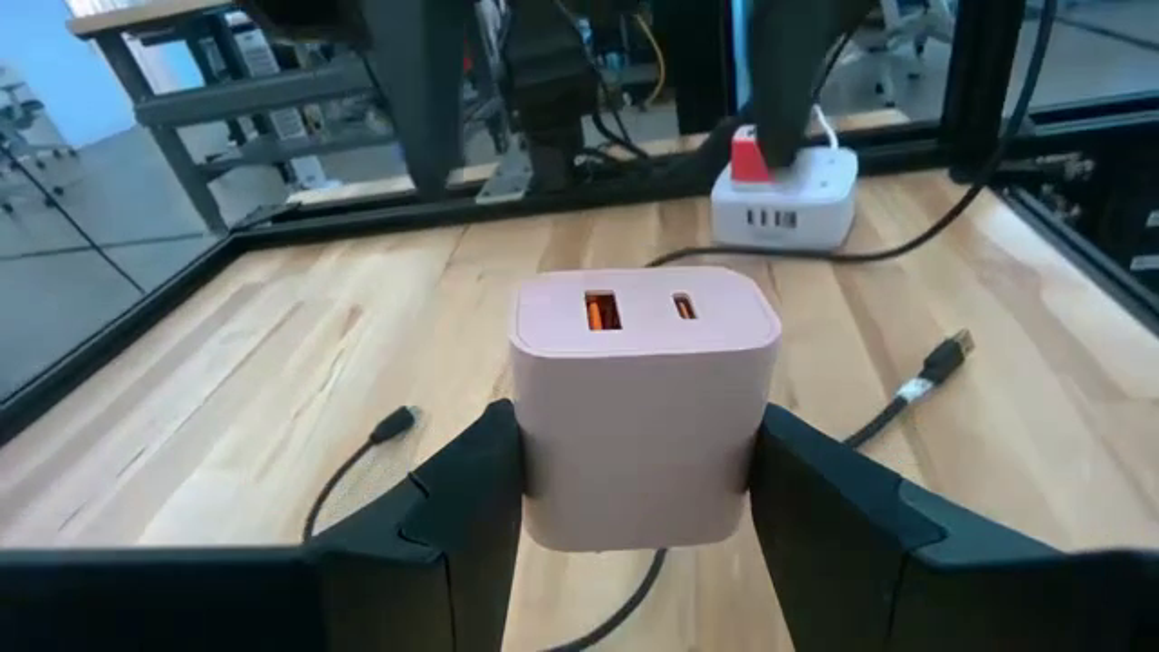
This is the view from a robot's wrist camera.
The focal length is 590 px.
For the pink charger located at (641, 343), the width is 4 cm.
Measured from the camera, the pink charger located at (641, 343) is 9 cm away.
